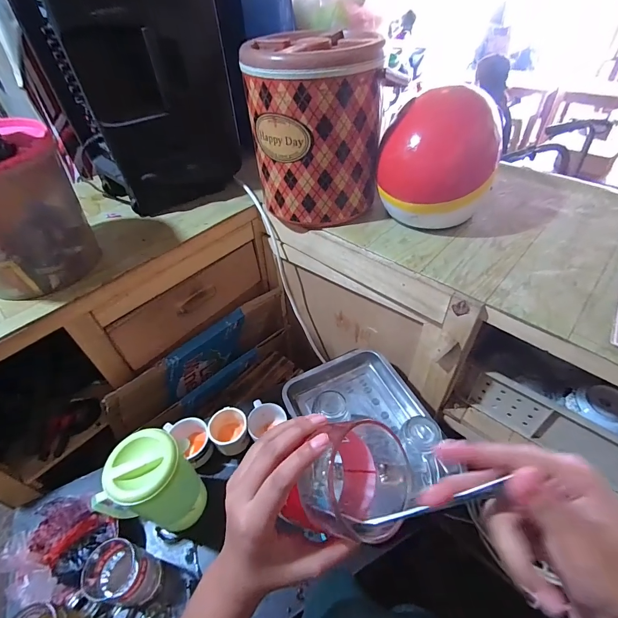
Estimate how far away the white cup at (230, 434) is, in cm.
69.7
